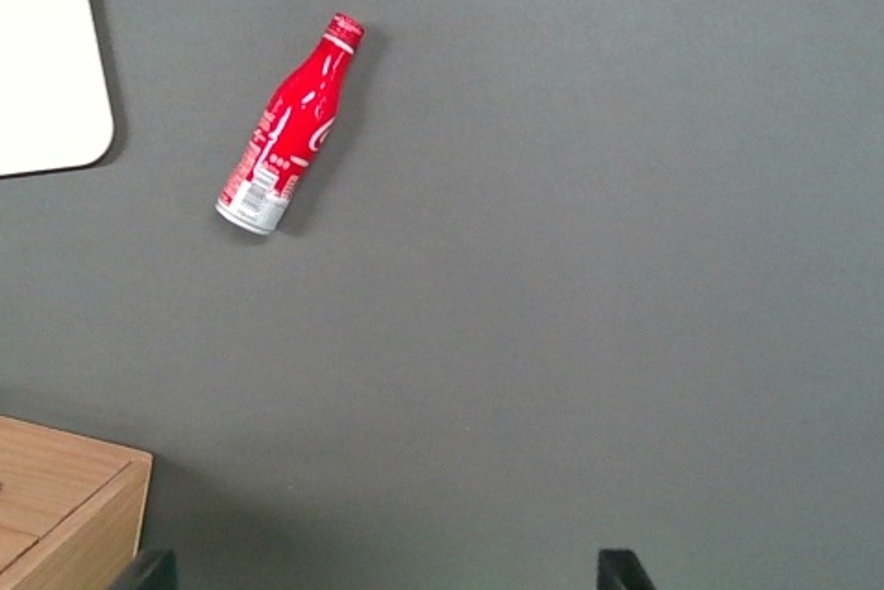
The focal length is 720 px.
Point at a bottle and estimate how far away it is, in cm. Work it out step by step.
Pixel: (291, 122)
Endpoints: (240, 226), (351, 19)
Apparent size = √((351 - 240)² + (226 - 19)²) = 235 px
Real size ≈ 18.8 cm
Depth = focal length × real size / apparent size = 720 × 18.8 / 235 = 57.6 cm
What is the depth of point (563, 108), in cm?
61.1
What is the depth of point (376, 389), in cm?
66.1
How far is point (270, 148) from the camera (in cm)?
56.8
